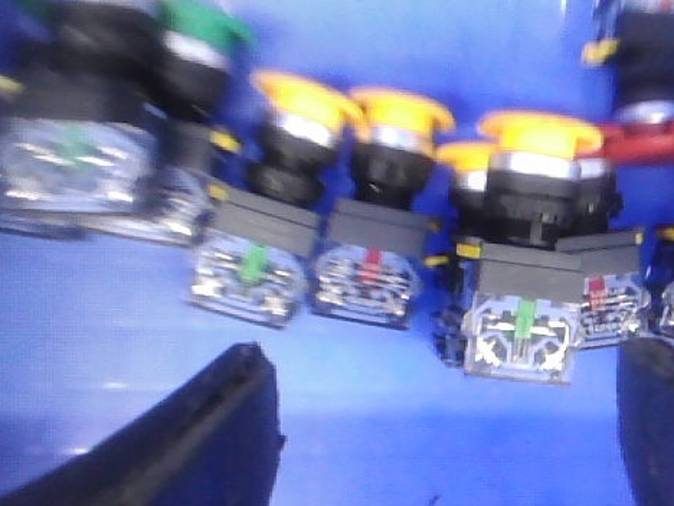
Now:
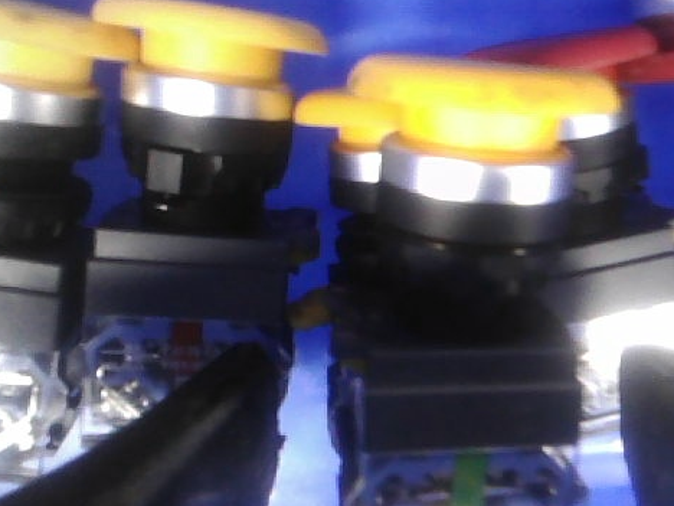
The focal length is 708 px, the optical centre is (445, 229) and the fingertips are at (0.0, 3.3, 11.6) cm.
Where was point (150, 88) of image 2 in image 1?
[371, 132]
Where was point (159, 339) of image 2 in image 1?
[358, 258]
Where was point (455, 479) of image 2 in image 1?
[521, 311]
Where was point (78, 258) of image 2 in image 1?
[326, 211]
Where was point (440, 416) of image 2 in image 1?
[515, 275]
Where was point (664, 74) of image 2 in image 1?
[628, 150]
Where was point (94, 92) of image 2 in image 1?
[340, 135]
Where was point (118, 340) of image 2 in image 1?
[338, 257]
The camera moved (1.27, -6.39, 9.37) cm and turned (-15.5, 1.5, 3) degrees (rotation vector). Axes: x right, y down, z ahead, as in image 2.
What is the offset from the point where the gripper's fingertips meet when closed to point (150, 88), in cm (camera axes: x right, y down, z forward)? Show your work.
Same point in image 1: (371, 132)
Lens distortion: small
Corrected for the turn = (371, 132) rotated by (15.5, -1.5, -3) degrees = (335, -72)
Parallax in x = 335 - 150 = 185 px
Pixels from centre = 335 - 445 = -110 px
Depth = (focal length * move right - pixels from centre * move ahead) / parallax = (708 * 1.27 - (-110) * 9.37) / 185 = (899.16 - (-1030.7)) / 185 = 1929.86 / 185 = 10.4 cm
Right of the camera = (x - centre x) * depth / focal length = (150 - 445) * 10.4 / 708 = -4.3 cm
Down from the camera = (y - centre y) * depth / focal length = (88 - 229) * 10.4 / 708 = -2.1 cm
Offset = (right, down, depth) - fingertips = (-4.3, -2.1, 10.4) - (0.0, 3.3, 11.6) = (-4.3, -5.4, -1.2) cm
If I closed now, would that point be between the fingertips? no
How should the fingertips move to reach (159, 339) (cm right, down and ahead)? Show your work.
Same point in image 1: (358, 258)
Lens distortion: small
Corrected for the turn = (358, 258) rotated by (15.5, -1.5, -3) degrees = (333, 69)
Parallax in y = 69 - 339 = -270 px
Pixels from centre = 69 - 229 = -160 px
Depth = (focal length * move down - pixels from centre * move ahead) / parallax = (708 * (-6.39) - (-160) * 9.37) / (-270) = (-4524.12 - (-1499.2)) / (-270) = -3024.92 / (-270) = 11.2 cm
Right of the camera = (x - centre x) * depth / focal length = (159 - 445) * 11.2 / 708 = -4.5 cm
Down from the camera = (y - centre y) * depth / focal length = (339 - 229) * 11.2 / 708 = 1.7 cm
Offset = (right, down, depth) - fingertips = (-4.5, 1.7, 11.2) - (0.0, 3.3, 11.6) = (-4.5, -1.6, -0.4) cm
If I closed now, would that point be between the fingertips? maybe
